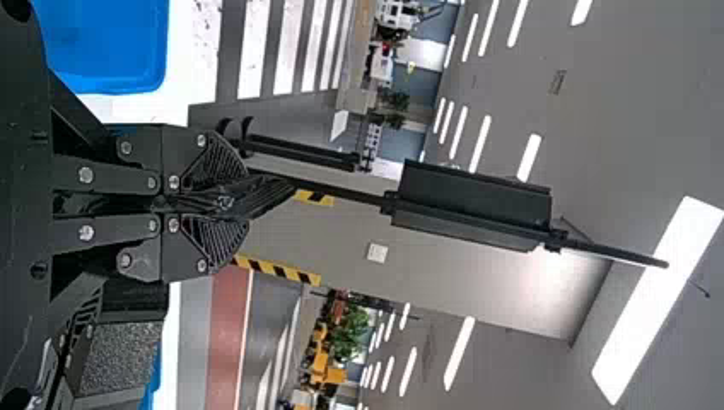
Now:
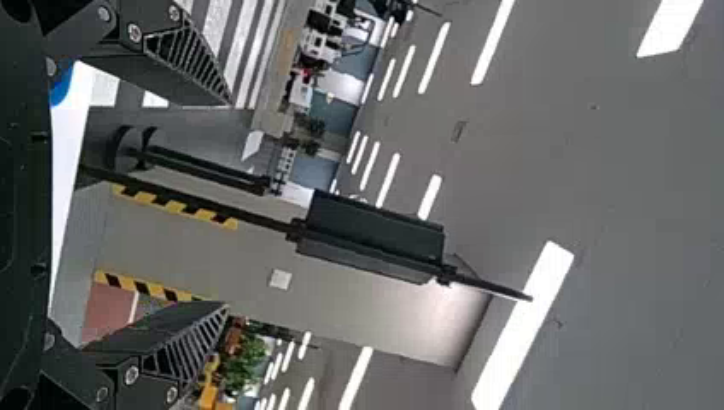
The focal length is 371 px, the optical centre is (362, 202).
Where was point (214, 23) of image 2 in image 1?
[292, 8]
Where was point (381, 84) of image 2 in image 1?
[465, 44]
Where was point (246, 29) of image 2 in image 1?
[323, 10]
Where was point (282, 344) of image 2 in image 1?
[383, 315]
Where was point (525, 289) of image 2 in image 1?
[655, 253]
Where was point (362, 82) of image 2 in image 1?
[444, 46]
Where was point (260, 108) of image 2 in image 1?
[343, 87]
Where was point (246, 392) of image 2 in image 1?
[353, 359]
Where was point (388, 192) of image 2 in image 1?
[480, 158]
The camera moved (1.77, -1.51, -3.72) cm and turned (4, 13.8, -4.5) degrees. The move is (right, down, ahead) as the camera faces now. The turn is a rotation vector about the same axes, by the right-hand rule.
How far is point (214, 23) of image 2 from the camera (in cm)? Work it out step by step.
Same point in image 1: (292, 8)
Lens distortion: small
Corrected for the turn = (292, 8) rotated by (-4, -13.8, 4.5) degrees = (213, 19)
Disparity in y = 19 - 23 = -4 px, too small to triangulate
Depth ~ 289.6 cm
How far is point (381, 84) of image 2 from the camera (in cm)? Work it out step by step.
Same point in image 1: (465, 44)
Lens distortion: small
Corrected for the turn = (465, 44) rotated by (-4, -13.8, 4.5) degrees = (382, 84)
Disparity in x = 382 - 381 = 1 px, too small to triangulate
Depth ~ 800.9 cm
